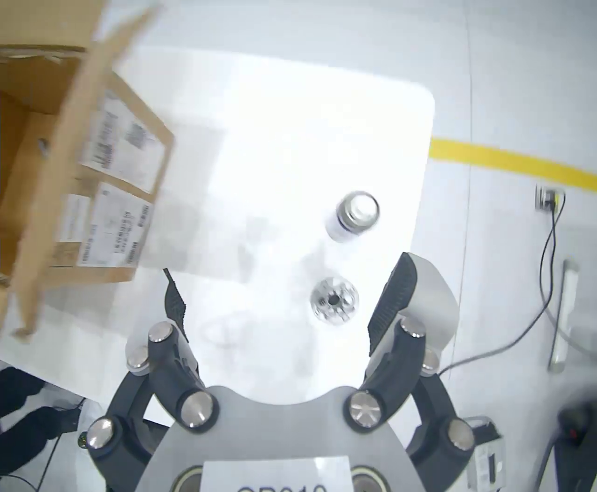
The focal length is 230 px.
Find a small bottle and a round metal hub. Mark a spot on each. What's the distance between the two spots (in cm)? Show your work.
Small bottle: at (357, 212), depth ≈ 22.1 cm
Round metal hub: at (334, 297), depth ≈ 27.4 cm
Gap in the image plane ≈ 9.6 cm
Depth gap = 27.4 - 22.1 = 5.3 cm
Straight-line distance = sqrt(gap in the image plane^2 + depth gap^2) = sqrt(9.6^2 + 5.3^2) = 11.0 cm
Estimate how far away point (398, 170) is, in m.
0.329
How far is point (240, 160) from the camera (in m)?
0.341
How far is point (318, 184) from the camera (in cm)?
33.3
